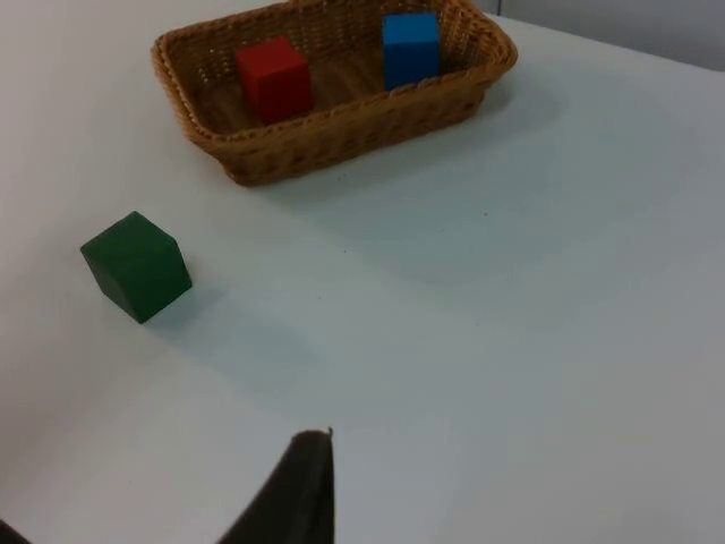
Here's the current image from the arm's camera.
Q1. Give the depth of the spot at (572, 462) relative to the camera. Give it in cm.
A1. The range from the camera to the spot at (572, 462) is 41.5 centimetres.

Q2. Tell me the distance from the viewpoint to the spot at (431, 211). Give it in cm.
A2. The distance from the camera to the spot at (431, 211) is 56.3 centimetres.

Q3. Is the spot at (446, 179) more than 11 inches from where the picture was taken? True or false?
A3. True.

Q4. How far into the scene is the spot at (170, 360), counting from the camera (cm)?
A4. Seen from the camera, the spot at (170, 360) lies at a depth of 47.9 centimetres.

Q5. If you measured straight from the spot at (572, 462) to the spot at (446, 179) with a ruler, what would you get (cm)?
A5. The spot at (572, 462) and the spot at (446, 179) sit about 26.8 centimetres from each other.

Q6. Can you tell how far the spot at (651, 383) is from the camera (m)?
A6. The spot at (651, 383) has a depth from the camera of 0.449 metres.

